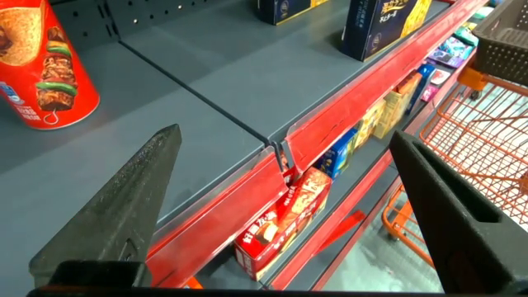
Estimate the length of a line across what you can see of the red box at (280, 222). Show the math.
True span ≈ 25.4 cm
Endpoints: (242, 265), (324, 174)
Span in the image = √((324 - 242)² + (265 - 174)²) = 122 px
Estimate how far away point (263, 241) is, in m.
0.503
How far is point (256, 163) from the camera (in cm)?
22.2
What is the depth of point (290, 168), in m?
0.252
